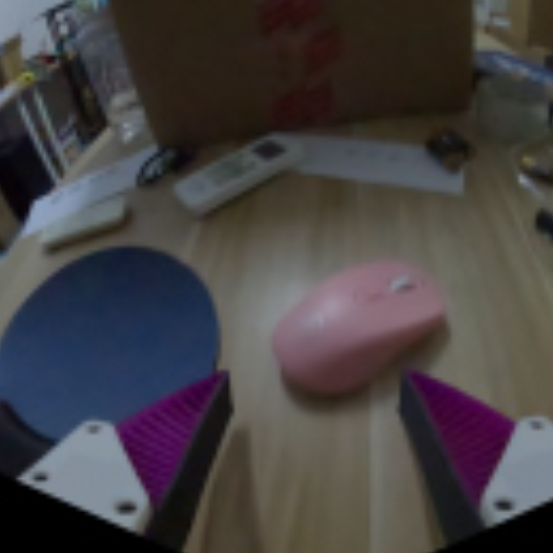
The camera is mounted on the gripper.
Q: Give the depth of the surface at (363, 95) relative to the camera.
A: ~0.390 m
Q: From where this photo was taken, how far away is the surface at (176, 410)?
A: ~0.127 m
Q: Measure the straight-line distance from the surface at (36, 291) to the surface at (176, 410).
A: ~0.284 m
